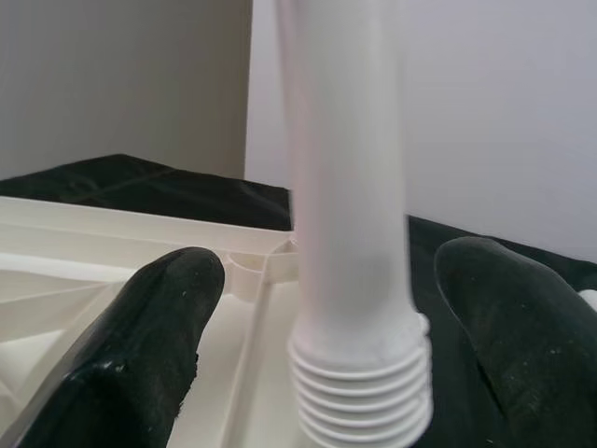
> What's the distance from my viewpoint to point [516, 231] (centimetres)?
44.6 centimeters
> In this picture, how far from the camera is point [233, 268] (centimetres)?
32.0 centimeters
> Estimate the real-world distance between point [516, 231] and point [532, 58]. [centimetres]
19.1 centimeters
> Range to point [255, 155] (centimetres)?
59.8 centimeters
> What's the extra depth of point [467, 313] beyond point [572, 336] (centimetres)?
2.6 centimeters
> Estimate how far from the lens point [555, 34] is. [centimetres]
38.9 centimeters
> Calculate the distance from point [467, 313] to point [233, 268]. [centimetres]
25.2 centimeters
